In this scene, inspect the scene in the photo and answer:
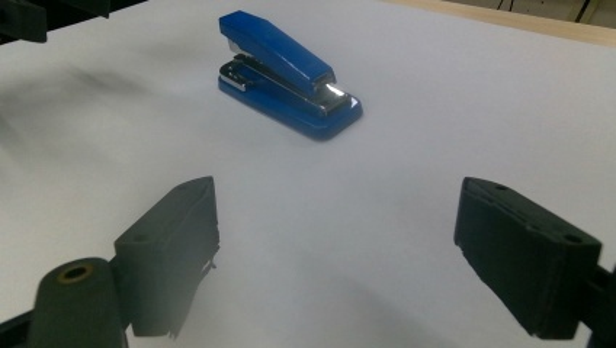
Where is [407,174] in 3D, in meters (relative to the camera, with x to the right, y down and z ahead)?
(0.061, 0.001, 0.193)

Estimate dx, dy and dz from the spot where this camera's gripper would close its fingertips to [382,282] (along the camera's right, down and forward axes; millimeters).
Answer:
(26, 44, 36)

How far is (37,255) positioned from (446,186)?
237mm

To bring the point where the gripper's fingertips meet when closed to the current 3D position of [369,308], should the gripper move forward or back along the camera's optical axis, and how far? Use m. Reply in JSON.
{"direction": "forward", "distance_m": 0.028}

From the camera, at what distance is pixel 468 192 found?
8.9 centimetres

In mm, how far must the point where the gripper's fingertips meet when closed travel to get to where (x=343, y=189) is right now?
78

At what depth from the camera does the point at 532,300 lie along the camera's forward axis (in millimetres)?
68

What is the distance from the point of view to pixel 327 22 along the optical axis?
372mm

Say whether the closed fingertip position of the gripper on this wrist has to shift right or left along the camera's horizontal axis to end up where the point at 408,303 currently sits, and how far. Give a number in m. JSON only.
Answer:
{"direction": "right", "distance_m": 0.036}

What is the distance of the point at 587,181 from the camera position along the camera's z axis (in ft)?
0.580

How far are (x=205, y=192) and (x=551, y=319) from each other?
0.087m

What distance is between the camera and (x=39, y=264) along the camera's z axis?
0.564 feet

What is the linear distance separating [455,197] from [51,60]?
0.453 metres

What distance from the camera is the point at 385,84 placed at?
26.6cm

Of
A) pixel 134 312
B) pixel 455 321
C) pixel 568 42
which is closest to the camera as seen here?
pixel 134 312

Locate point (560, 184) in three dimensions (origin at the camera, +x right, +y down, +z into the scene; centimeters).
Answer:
(14.3, 0.6, 17.7)

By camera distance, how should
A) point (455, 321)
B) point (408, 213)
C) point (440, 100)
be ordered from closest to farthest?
point (455, 321), point (408, 213), point (440, 100)

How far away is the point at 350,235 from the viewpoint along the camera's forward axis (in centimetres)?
16.7

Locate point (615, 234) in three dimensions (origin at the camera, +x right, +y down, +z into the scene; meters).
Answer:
(0.150, 0.030, 0.153)

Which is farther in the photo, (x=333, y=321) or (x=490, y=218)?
(x=333, y=321)

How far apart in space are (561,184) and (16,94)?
0.462 meters

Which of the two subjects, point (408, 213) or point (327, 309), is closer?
point (327, 309)

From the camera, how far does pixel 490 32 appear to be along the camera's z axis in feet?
1.033

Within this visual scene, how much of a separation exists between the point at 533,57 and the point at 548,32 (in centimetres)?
11.3

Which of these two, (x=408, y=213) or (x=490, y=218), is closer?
(x=490, y=218)

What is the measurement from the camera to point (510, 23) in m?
0.371

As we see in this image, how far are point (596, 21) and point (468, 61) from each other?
1.253 meters
